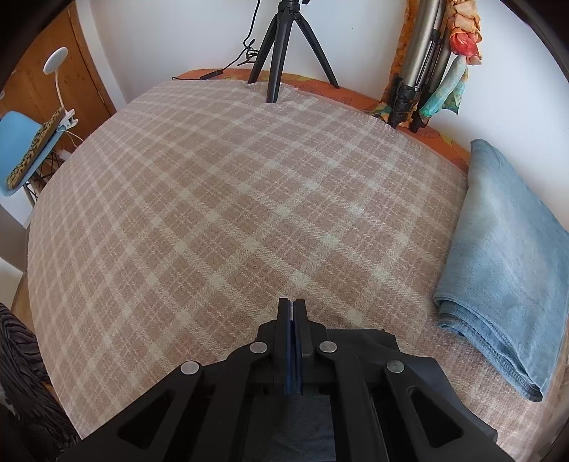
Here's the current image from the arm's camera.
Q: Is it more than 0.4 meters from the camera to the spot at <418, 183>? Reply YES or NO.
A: NO.
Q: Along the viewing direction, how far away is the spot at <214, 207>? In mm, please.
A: Roughly 189 millimeters.
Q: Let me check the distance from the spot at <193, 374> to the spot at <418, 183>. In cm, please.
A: Roughly 24.7 centimeters.
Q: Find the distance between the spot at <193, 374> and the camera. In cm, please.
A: Roughly 6.1 centimeters.
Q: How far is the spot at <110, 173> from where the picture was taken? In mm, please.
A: Roughly 234 millimeters.
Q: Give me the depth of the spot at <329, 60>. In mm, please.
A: Roughly 273 millimeters.
